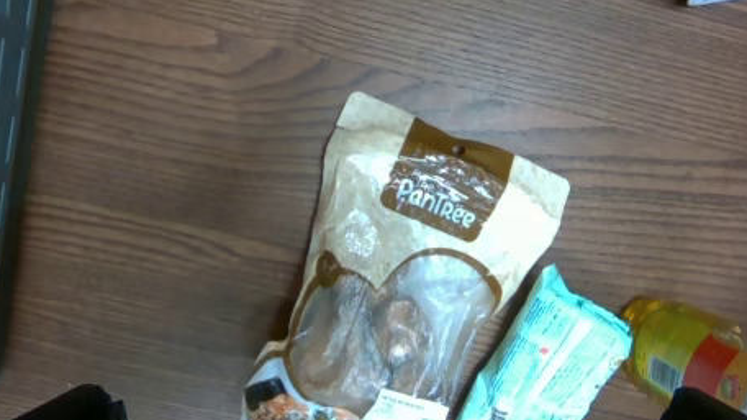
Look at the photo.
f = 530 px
[request] From the wrist camera's view, if the gripper slides right, is it moving away from or toward the teal packet at 559,356?
[reply] toward
[request] Which way, right or left, would I slide the gripper in a photo edit to move it toward the teal packet at 559,356?
[reply] right
